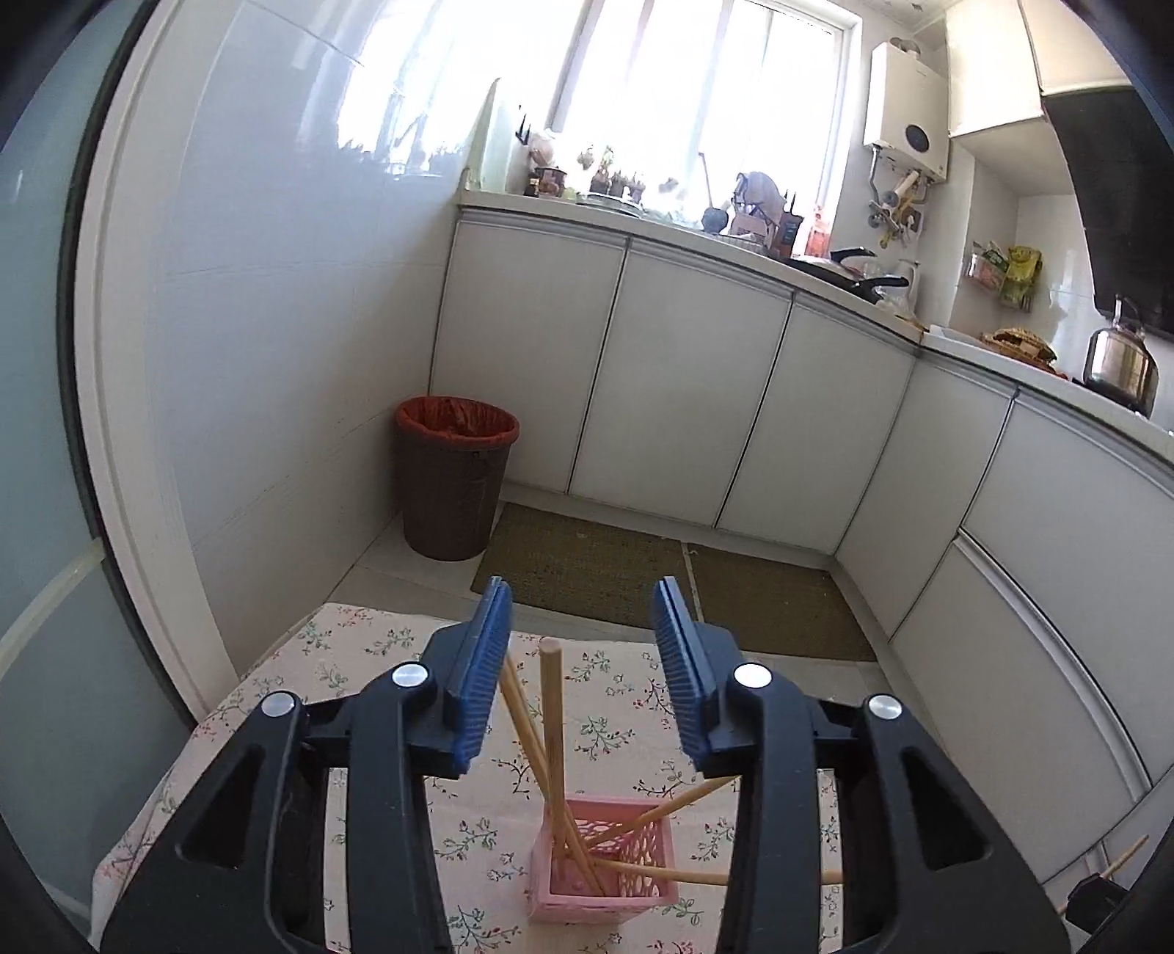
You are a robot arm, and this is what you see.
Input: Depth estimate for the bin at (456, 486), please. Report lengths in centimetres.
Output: About 86.5 centimetres.
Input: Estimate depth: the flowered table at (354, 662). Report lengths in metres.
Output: About 0.369 metres.
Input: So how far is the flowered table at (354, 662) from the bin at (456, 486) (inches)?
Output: About 20.6 inches.
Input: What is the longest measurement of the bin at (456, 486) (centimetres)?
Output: About 37.1 centimetres.
